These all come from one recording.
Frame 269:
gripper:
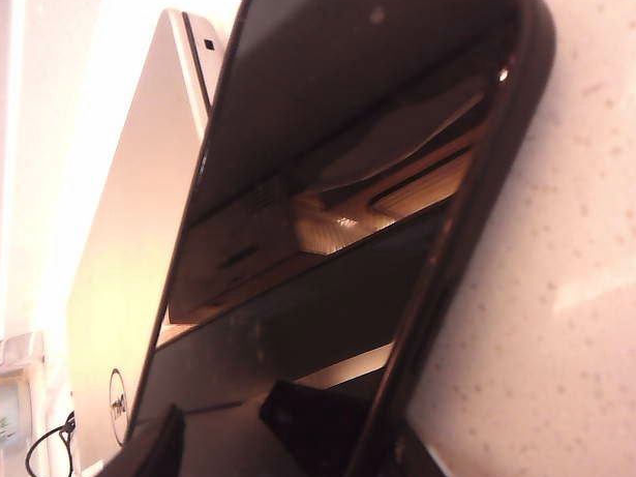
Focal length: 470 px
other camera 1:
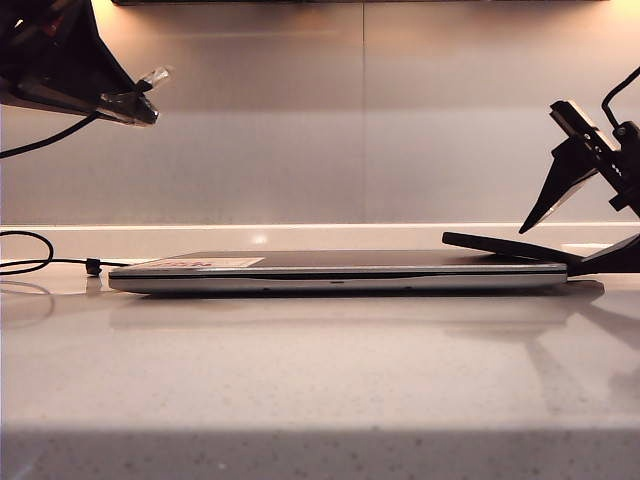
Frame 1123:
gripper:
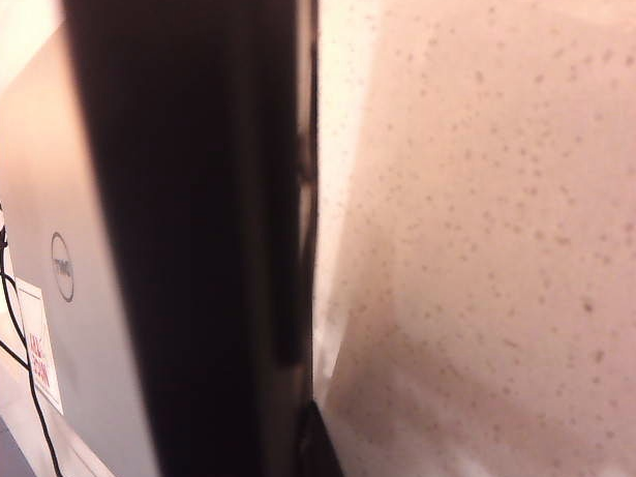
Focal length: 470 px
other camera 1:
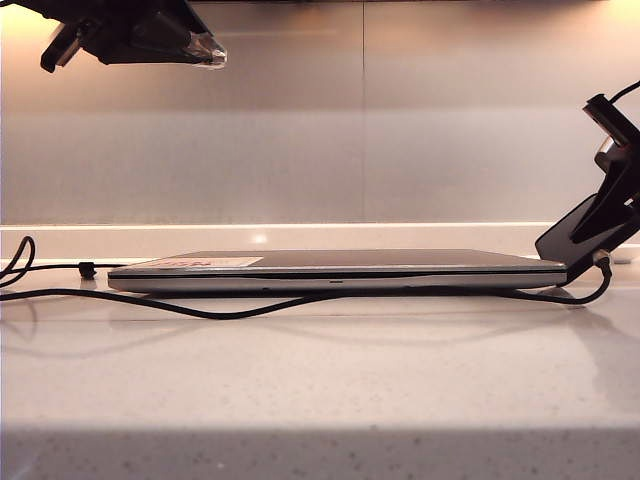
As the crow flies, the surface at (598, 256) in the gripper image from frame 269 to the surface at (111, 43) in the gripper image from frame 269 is 27 centimetres.
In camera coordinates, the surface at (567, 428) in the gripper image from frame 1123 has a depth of 9 centimetres.
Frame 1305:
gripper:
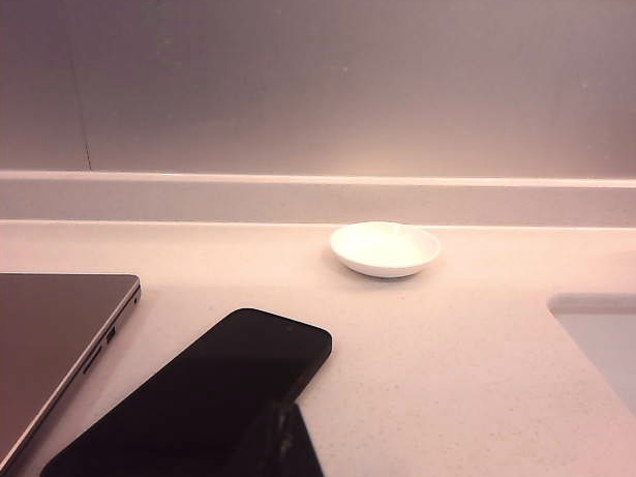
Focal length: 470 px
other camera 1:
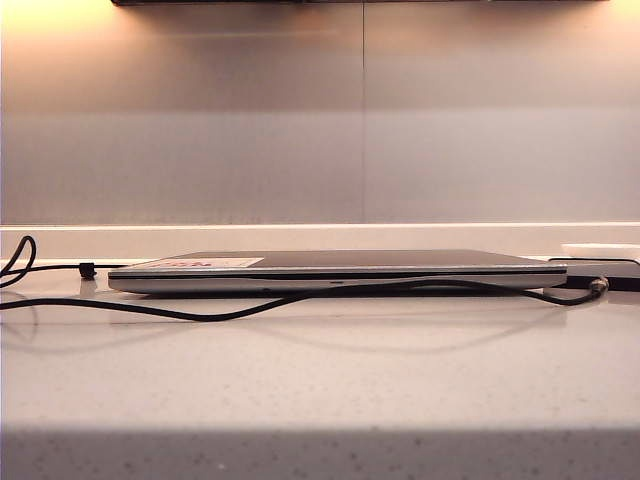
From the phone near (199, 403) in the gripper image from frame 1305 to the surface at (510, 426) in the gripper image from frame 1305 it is 17 centimetres.
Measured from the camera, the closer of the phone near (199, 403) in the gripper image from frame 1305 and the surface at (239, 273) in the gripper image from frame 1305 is the phone near (199, 403) in the gripper image from frame 1305.
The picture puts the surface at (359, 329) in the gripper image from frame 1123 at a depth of 13 centimetres.
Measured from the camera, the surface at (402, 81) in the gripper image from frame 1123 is 11 centimetres away.
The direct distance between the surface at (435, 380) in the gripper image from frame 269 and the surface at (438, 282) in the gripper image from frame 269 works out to 2 centimetres.
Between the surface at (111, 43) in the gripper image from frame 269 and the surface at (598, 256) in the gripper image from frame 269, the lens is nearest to the surface at (598, 256) in the gripper image from frame 269.
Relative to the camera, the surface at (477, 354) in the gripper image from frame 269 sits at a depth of 8 centimetres.
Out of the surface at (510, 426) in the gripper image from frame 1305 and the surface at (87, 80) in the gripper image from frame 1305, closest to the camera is the surface at (510, 426) in the gripper image from frame 1305.
